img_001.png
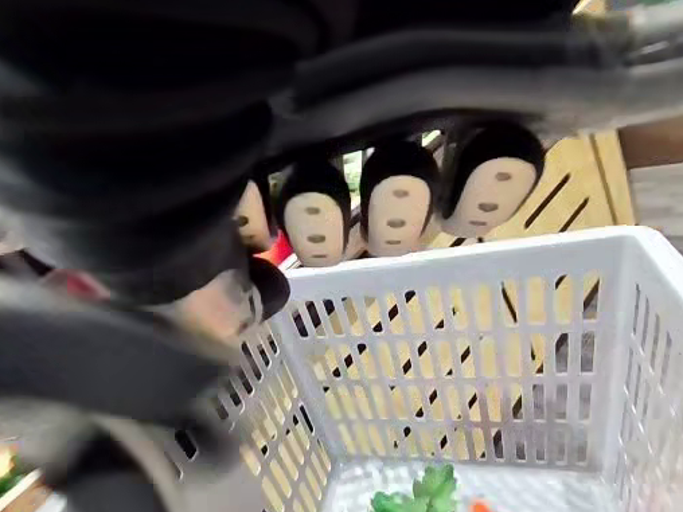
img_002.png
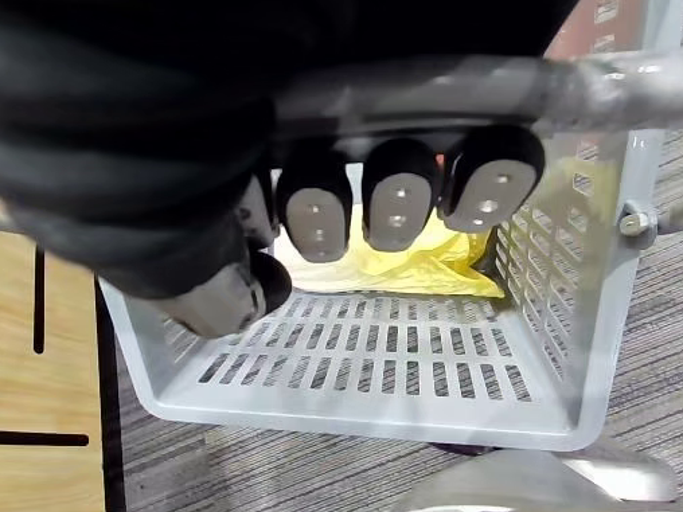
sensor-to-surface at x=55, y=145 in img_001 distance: 5.1 centimetres
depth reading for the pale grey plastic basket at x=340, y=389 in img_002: 26.8 centimetres
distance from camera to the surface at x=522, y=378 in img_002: 26.5 centimetres
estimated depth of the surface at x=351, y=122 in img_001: 7.9 centimetres
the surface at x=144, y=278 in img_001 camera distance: 7.2 centimetres
